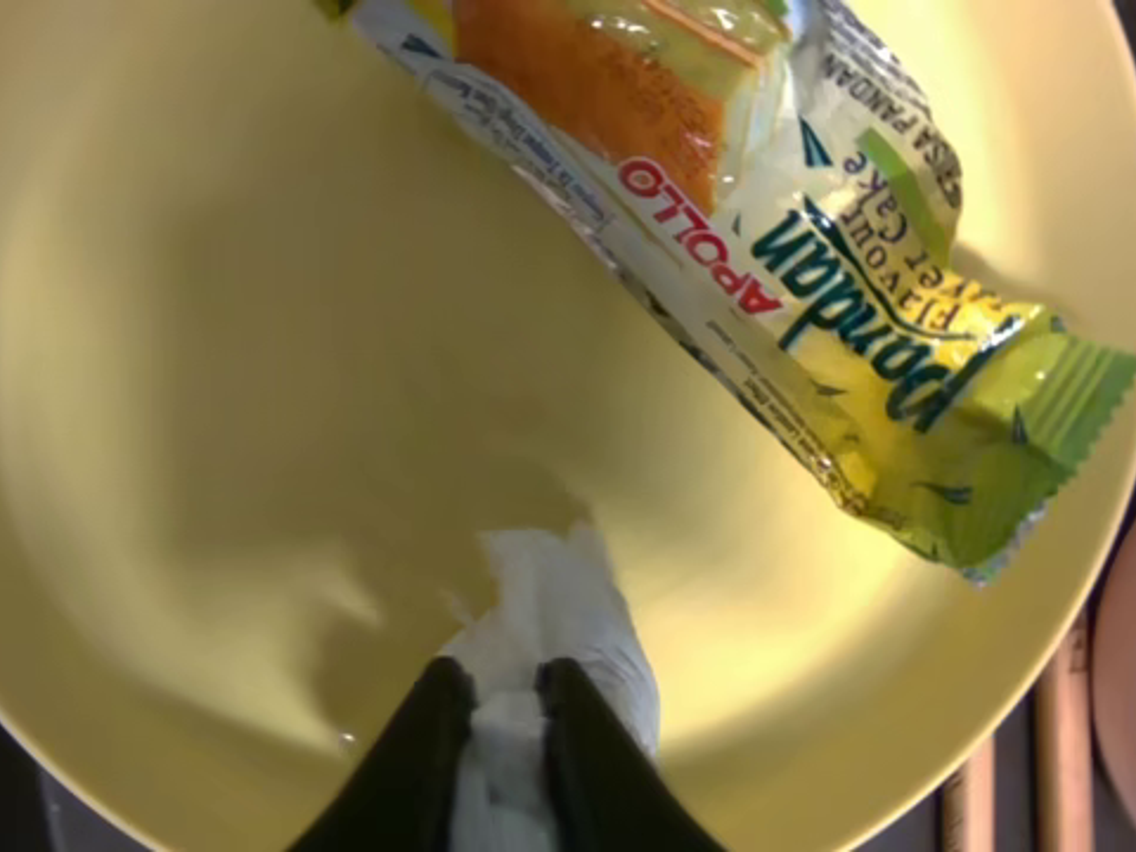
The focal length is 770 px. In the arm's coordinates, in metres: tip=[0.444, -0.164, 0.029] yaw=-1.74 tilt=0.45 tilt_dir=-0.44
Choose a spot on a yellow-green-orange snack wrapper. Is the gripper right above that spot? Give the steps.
Yellow-green-orange snack wrapper: at (834, 353)
Where the gripper would land: (465, 626)
Gap right in the picture ≈ 0.054 m
Gap up in the picture ≈ 0.045 m
Picture right, in the arm's axes = (cos(yaw), sin(yaw)) = (cos(-1.74), sin(-1.74)) = (-0.168, -0.986)
Picture up, in the arm's axes = (-sin(yaw), cos(yaw)) = (0.986, -0.168)
Move = gap right * picture right + gap up * picture up = 0.054 * (-0.168, -0.986) + 0.045 * (0.986, -0.168) = (0.035, -0.061) m
Target = tip + move = (0.444, -0.164) + (0.035, -0.061) = (0.479, -0.225) m
Distance to move = sqrt(0.035^2 + (-0.061)^2) = 0.070 m
Lined up (within 0.02 m)? 0.070 >= 0.02, so no
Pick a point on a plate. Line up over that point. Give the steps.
Plate: at (244, 356)
Where the gripper would land: (465, 626)
Gap right in the picture ≈ -0.036 m
Gap up in the picture ≈ 0.044 m
Picture right, in the arm's axes = (cos(yaw), sin(yaw)) = (cos(-1.74), sin(-1.74)) = (-0.168, -0.986)
Picture up, in the arm's axes = (-sin(yaw), cos(yaw)) = (0.986, -0.168)
Move = gap right * picture right + gap up * picture up = -0.036 * (-0.168, -0.986) + 0.044 * (0.986, -0.168) = (0.049, 0.028) m
Target = tip + move = (0.444, -0.164) + (0.049, 0.028) = (0.493, -0.136) m
Distance to move = sqrt(0.049^2 + 0.028^2) = 0.056 m
Already lined up (within 0.02 m)? 0.056 >= 0.02, so no
